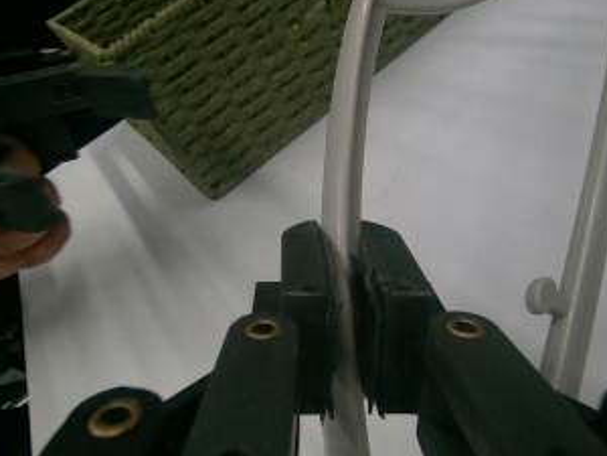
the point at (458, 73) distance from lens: 30.6 cm.
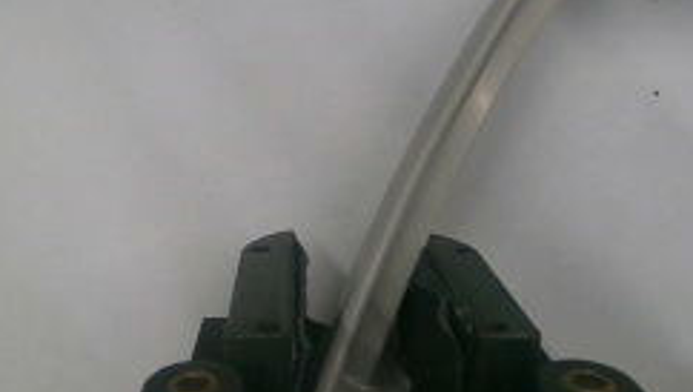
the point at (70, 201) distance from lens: 11.6 cm.
